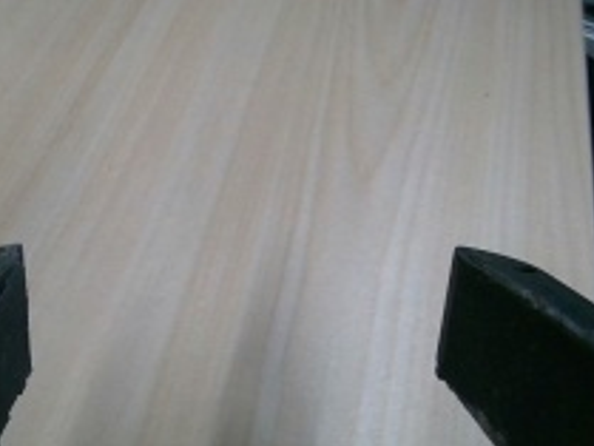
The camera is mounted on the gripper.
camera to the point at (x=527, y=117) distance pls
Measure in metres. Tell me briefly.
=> From the lens, the point at (x=527, y=117) is about 0.213 metres away.
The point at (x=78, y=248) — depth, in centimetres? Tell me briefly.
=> The point at (x=78, y=248) is at a depth of 14.1 centimetres.
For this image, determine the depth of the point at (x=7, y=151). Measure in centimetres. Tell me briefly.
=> The point at (x=7, y=151) has a depth from the camera of 14.9 centimetres.
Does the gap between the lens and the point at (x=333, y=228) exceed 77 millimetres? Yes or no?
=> yes
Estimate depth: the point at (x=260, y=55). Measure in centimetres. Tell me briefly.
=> From where the picture was taken, the point at (x=260, y=55) is about 19.3 centimetres away.
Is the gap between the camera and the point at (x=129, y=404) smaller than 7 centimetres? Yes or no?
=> no
